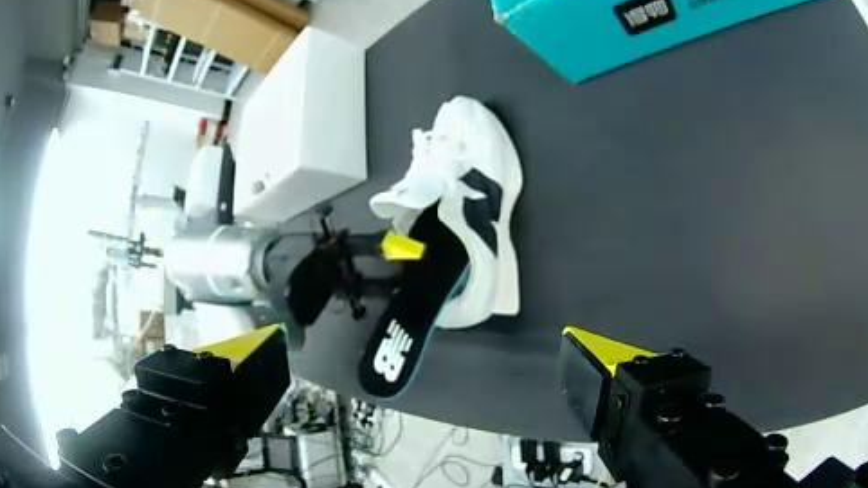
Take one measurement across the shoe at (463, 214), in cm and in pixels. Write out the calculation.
Physical size: about 25.1 cm
Endpoints: (417, 130), (518, 311)
Size in pixels = sqrt((518 - 417)^2 + (311 - 130)^2) = 207 px
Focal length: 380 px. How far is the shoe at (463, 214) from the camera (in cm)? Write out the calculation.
Distance = focal length * physical size / size in pixels = 380 * 25.1 / 207 = 46.1 cm
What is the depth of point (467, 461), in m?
1.285
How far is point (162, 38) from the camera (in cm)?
374.3
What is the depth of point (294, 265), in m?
0.381
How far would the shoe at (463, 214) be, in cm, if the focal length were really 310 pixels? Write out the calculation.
Distance = focal length * physical size / size in pixels = 310 * 25.1 / 207 = 37.6 cm
